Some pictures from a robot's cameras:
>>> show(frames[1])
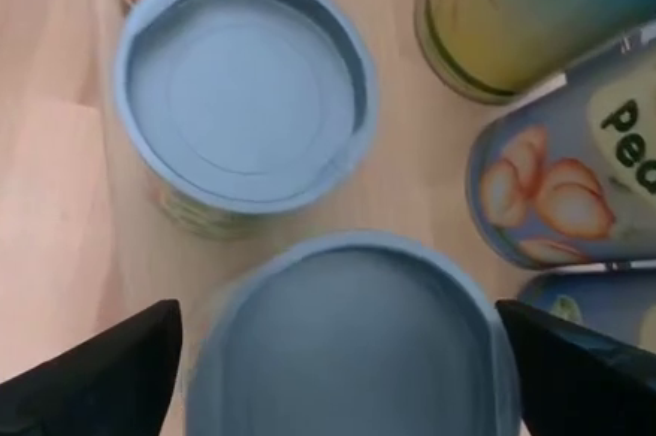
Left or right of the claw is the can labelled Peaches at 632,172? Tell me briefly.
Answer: Right for the can labelled Peaches at 632,172.
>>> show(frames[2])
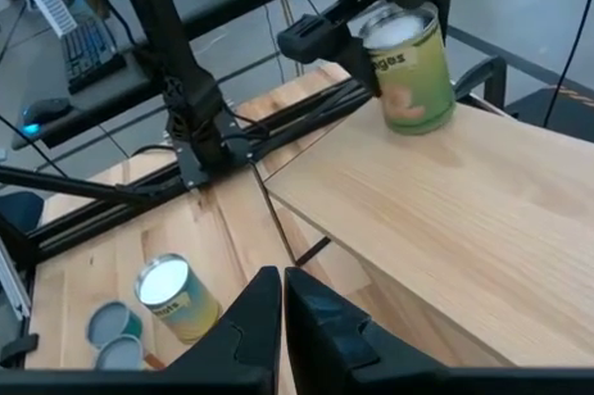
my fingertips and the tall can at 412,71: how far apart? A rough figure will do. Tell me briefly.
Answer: approx 0.32 metres
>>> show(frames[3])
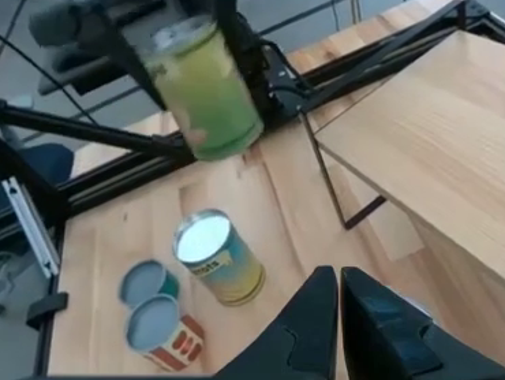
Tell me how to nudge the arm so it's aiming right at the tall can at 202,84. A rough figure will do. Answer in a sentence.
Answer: Adjust 0.08 metres to the left and 0.02 metres up.
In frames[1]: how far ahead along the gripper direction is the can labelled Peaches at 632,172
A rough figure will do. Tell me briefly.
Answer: 0.03 metres forward.
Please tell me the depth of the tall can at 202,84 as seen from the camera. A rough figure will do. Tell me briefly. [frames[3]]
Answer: Close to 0.33 metres.
